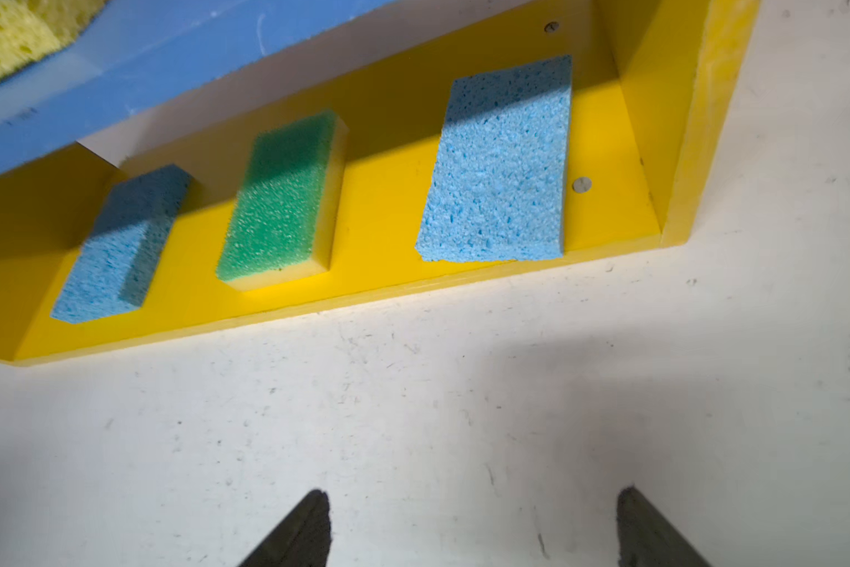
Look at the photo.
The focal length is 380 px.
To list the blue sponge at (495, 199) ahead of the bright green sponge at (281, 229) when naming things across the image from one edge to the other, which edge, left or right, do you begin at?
Right.
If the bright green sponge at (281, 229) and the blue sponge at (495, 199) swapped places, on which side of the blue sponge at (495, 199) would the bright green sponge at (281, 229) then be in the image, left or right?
Right.
